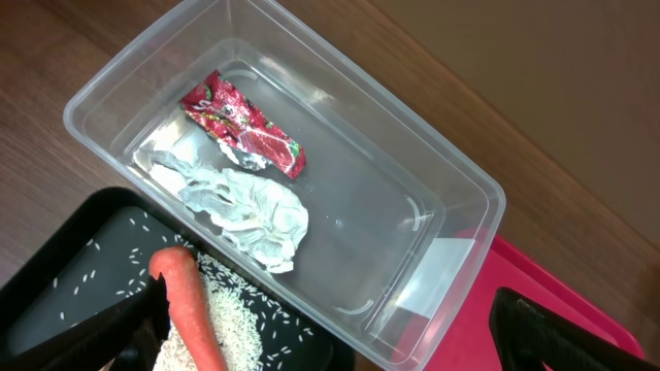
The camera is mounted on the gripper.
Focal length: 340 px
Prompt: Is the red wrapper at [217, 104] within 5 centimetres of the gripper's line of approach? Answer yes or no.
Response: no

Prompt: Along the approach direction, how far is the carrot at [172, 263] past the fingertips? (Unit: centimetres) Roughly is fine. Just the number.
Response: 15

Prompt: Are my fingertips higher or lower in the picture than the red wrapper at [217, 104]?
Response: lower

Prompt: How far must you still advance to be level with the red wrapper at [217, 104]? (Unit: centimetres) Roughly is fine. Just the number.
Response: 28

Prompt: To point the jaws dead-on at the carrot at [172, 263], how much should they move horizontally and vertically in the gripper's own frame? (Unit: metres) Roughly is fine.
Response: 0.13 to the left, 0.11 down

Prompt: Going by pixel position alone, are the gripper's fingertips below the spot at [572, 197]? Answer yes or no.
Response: yes

